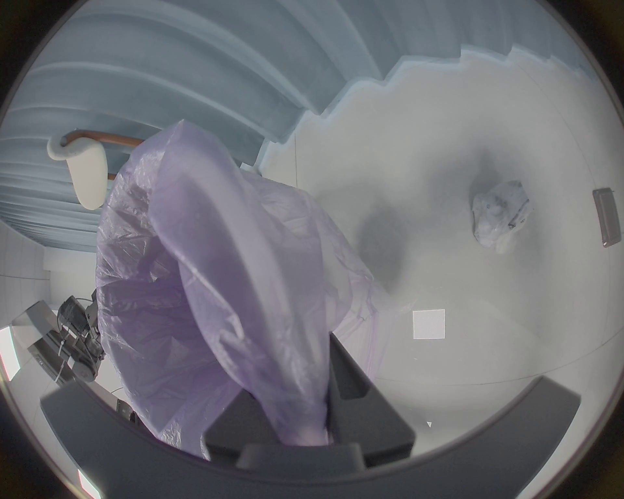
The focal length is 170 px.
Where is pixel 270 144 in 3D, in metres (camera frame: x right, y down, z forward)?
(-0.173, -0.450, 0.634)

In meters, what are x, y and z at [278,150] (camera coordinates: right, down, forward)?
(-0.128, -0.388, 0.594)

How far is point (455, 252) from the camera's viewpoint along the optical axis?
0.813 feet

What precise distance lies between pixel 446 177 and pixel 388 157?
13.6 centimetres

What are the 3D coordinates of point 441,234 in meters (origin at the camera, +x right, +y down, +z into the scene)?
(0.244, -0.028, 0.266)

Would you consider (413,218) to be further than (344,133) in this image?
No

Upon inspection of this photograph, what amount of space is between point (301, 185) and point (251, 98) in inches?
12.90

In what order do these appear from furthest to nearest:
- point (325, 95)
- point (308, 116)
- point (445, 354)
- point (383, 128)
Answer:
point (308, 116)
point (325, 95)
point (383, 128)
point (445, 354)

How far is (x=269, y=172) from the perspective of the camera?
2.015ft

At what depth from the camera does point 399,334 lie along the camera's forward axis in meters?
0.30

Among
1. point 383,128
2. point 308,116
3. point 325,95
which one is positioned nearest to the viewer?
point 383,128

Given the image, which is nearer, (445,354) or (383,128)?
(445,354)

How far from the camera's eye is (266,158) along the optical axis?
63.8 cm

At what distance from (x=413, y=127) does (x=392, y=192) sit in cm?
17.1

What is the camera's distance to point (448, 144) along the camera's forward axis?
250mm

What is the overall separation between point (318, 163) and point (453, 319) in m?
0.50

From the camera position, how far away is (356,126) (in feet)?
1.27

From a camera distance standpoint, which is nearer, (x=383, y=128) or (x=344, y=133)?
(x=383, y=128)

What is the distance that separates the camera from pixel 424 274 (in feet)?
0.92

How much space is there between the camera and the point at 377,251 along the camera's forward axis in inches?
13.62

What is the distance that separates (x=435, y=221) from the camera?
27.4 centimetres

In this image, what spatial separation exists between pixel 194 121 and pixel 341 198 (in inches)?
22.59

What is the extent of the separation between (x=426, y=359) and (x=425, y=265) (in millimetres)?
189
